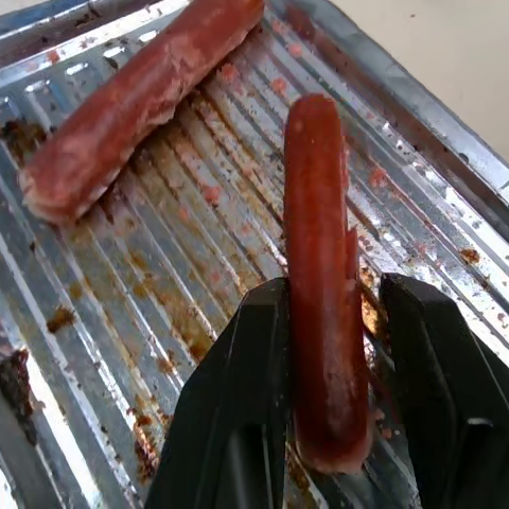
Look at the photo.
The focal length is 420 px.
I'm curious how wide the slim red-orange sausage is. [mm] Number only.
15
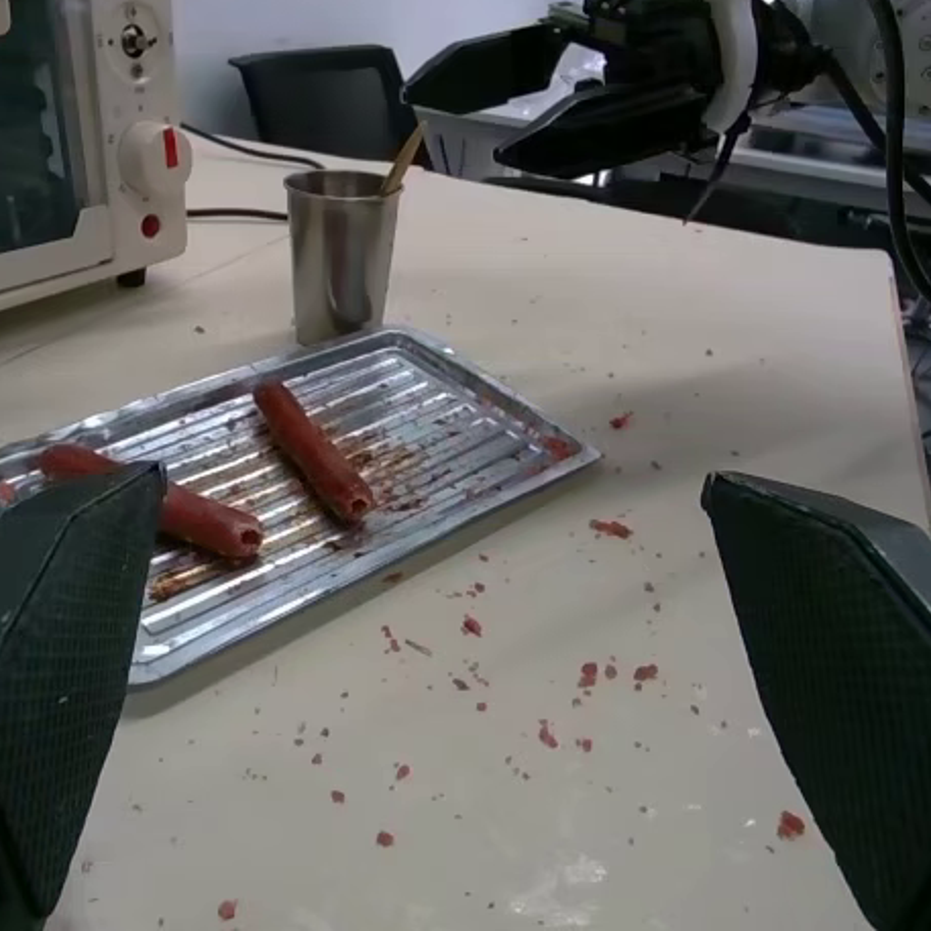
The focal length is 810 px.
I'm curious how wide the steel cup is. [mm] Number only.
50
